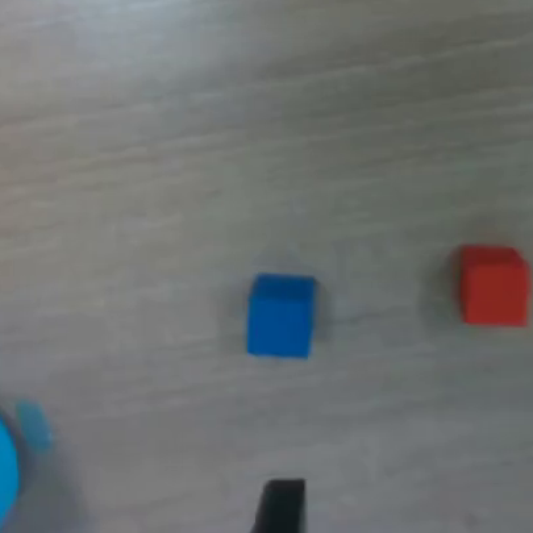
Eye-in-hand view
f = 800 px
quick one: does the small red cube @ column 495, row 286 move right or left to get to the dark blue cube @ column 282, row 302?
left
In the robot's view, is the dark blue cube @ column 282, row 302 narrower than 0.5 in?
no
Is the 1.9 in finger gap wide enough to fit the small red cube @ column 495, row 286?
yes
